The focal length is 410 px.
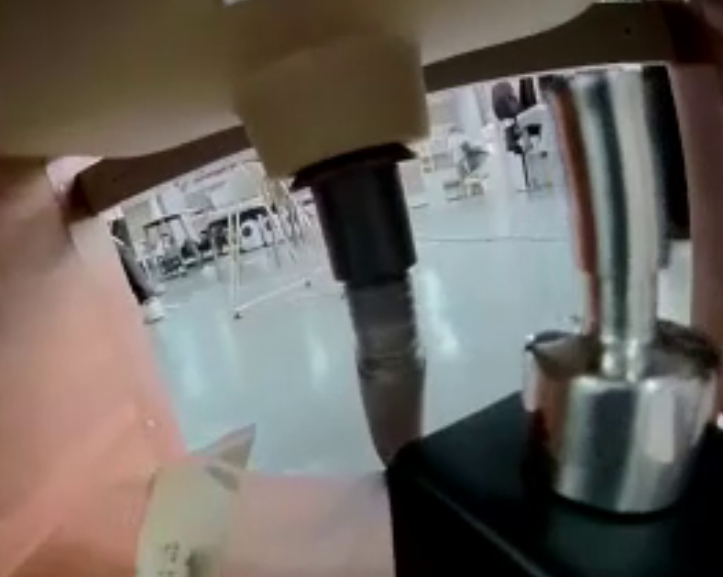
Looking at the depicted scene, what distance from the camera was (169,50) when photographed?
123mm

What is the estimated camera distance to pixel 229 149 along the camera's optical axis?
359 mm

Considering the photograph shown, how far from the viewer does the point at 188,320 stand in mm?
1739

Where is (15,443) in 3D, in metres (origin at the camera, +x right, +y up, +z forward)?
(-0.244, -0.104, 0.213)

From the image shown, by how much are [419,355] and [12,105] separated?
0.664 ft

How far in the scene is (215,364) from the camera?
1085 mm

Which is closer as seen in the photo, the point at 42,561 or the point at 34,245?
the point at 42,561

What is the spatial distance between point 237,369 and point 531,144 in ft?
14.70

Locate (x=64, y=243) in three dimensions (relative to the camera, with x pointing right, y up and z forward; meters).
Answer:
(-0.267, 0.059, 0.330)

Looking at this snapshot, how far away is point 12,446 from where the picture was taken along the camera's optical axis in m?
0.21

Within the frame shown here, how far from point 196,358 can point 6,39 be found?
3.828ft

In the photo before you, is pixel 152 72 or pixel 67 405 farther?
pixel 67 405

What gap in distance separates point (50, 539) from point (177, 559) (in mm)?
246

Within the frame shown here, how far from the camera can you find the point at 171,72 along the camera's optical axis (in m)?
0.14

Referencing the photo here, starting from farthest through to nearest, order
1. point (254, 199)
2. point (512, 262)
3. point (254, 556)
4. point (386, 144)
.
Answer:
1. point (254, 199)
2. point (512, 262)
3. point (254, 556)
4. point (386, 144)

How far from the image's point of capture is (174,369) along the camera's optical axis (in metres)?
1.11

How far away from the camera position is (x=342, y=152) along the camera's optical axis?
166mm
